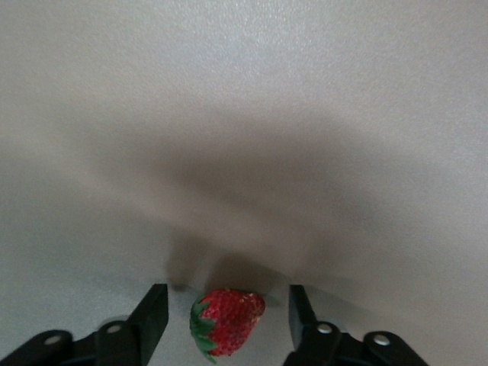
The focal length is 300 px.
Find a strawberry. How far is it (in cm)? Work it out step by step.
Pixel: (226, 314)
Edge pixels: (201, 351), (239, 290)
Span in the image = sqrt((239 - 201)**2 + (351 - 290)**2) = 72 px
Actual span ~ 3.2 cm
Depth = focal length * actual span / span in the image = 300 * 3.2 / 72 = 13.3 cm
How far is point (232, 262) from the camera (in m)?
0.15
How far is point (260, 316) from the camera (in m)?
0.15
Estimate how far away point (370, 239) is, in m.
0.14
